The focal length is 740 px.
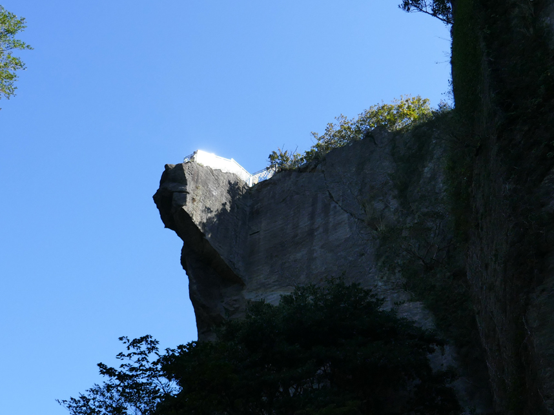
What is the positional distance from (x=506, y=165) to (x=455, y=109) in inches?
170

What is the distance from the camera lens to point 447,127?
1603 centimetres

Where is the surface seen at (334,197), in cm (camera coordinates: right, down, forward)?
(161, -28, 2104)

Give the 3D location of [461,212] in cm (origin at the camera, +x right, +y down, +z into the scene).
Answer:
(358, 8, 1458)

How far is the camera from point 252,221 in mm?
22530

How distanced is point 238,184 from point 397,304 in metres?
8.30

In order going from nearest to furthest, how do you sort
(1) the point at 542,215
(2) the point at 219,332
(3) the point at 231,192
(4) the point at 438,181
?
1. (1) the point at 542,215
2. (2) the point at 219,332
3. (4) the point at 438,181
4. (3) the point at 231,192

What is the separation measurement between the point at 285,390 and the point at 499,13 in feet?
25.1

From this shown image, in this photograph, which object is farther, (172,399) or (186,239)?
(186,239)

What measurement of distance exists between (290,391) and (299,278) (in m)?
5.78

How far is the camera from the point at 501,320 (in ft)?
36.7

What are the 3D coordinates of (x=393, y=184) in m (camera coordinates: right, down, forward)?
(3.08, -0.60, 19.72)

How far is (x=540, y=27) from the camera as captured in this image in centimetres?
1218

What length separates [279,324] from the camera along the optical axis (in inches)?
567

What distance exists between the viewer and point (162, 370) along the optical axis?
1299cm

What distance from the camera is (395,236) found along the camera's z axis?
18304mm

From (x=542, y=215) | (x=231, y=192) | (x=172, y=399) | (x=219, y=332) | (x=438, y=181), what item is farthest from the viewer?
(x=231, y=192)

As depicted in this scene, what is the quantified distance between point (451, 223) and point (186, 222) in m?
7.69

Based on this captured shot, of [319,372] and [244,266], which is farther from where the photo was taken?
[244,266]

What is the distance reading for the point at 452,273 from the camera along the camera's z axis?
16.0 metres

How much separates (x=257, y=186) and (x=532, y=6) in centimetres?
1219

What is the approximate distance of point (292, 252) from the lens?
813 inches

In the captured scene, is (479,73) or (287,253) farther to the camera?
(287,253)
